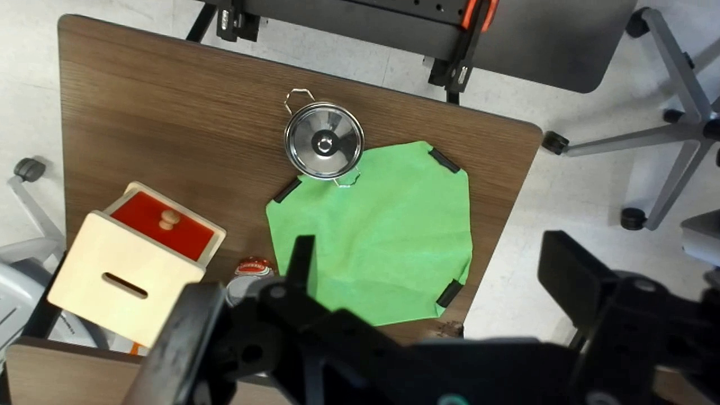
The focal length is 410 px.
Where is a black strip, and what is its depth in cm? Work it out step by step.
Position in the image: (443, 161)
Endpoints: (431, 151), (457, 172)
Size in pixels = √((457 − 431)² + (172 − 151)²) = 33 px
Actual size ≈ 4.9 cm
Depth = focal length × actual size ÷ size in pixels = 410 × 4.9 ÷ 33 = 60.9 cm
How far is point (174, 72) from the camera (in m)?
0.534
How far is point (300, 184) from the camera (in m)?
0.590
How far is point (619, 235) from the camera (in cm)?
142.0
